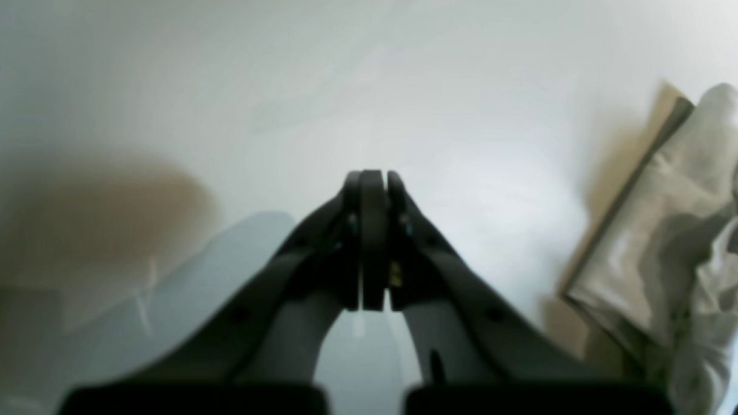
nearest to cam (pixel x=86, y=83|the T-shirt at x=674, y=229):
Pixel x=86, y=83.
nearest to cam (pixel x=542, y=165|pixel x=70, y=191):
Pixel x=70, y=191.
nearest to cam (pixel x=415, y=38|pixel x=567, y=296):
Pixel x=415, y=38.
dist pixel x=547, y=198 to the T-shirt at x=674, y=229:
3.7 inches.
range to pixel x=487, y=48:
8.3 inches.
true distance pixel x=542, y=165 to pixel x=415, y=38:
4.7 inches.
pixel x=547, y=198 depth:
8.8 inches.
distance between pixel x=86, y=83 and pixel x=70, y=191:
1.9 inches.
